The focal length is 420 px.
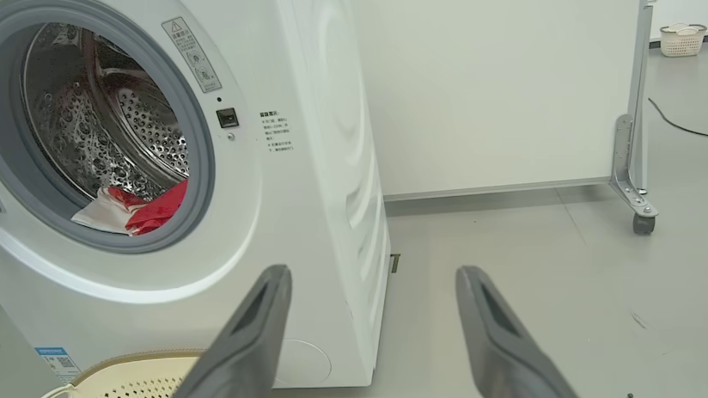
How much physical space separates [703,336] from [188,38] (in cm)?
87.3

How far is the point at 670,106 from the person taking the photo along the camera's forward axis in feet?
5.67

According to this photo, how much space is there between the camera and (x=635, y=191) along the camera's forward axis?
1.04 metres

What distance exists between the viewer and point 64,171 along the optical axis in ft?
2.19

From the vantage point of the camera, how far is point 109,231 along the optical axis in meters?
0.63

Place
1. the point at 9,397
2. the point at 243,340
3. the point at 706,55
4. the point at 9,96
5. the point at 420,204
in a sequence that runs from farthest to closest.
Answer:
1. the point at 706,55
2. the point at 420,204
3. the point at 9,397
4. the point at 9,96
5. the point at 243,340

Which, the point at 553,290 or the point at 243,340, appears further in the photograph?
the point at 553,290

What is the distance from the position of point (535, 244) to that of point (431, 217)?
1.014ft

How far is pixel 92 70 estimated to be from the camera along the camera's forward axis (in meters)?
0.83

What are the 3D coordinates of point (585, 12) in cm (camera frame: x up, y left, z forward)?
(38.3, -47.8, 94.5)

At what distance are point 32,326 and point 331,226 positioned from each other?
1.840 ft

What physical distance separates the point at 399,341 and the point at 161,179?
1.775 ft

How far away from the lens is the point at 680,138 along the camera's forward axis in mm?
1438

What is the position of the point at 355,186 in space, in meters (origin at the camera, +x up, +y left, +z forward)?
(0.019, -0.001, 0.688)

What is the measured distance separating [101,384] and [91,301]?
13.1 cm

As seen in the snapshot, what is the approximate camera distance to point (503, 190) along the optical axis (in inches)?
45.35

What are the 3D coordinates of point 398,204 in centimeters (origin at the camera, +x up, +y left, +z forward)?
(-1.5, -13.5, 134.7)

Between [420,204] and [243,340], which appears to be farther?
[420,204]

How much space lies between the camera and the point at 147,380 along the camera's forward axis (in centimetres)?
64.9

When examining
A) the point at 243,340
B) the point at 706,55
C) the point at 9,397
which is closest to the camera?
the point at 243,340

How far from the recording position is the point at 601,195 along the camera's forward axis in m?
1.18

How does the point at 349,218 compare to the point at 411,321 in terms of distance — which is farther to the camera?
the point at 411,321

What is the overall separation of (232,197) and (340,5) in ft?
1.21
